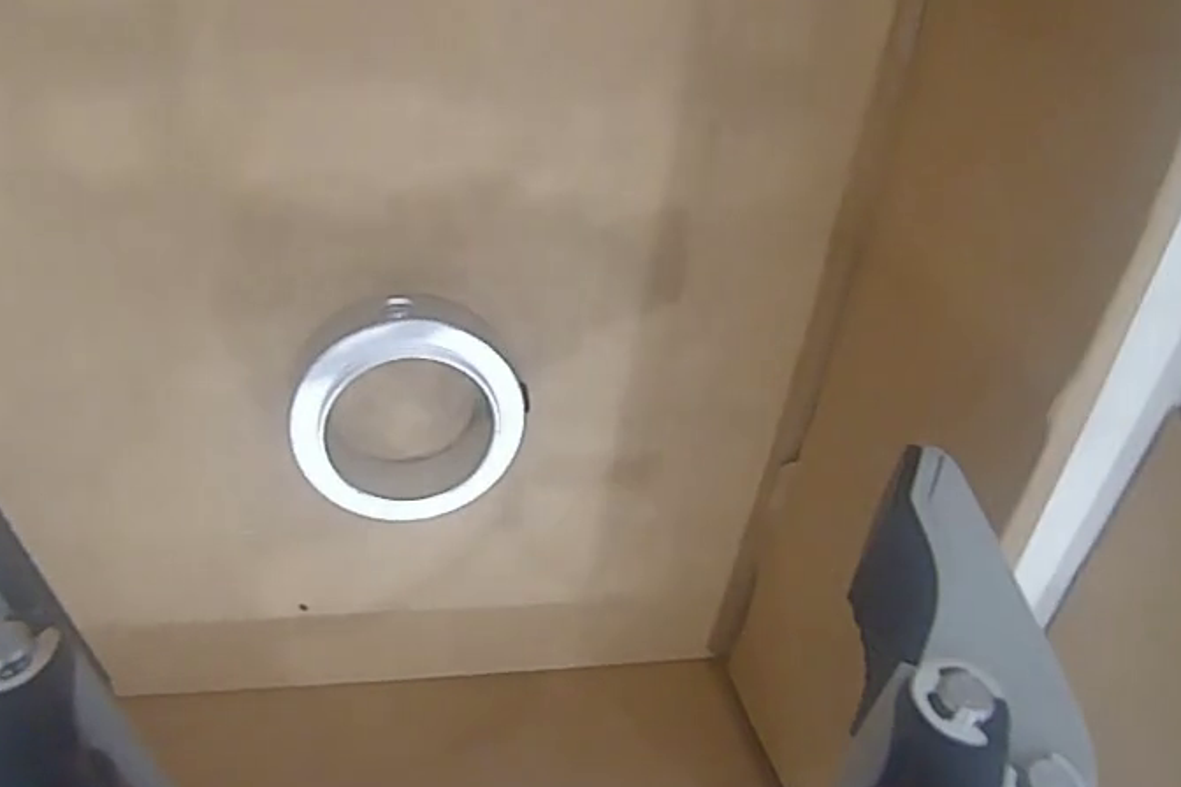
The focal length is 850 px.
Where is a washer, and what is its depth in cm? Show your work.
Pixel: (392, 329)
Opposite edges: (309, 482), (495, 343)
Apparent size = √((495 − 309)² + (482 − 343)²) = 232 px
Actual size ≈ 4.9 cm
Depth = focal length × actual size / apparent size = 850 × 4.9 / 232 = 18.0 cm
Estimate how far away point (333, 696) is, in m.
0.227
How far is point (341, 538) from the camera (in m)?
0.206
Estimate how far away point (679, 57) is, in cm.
15.9
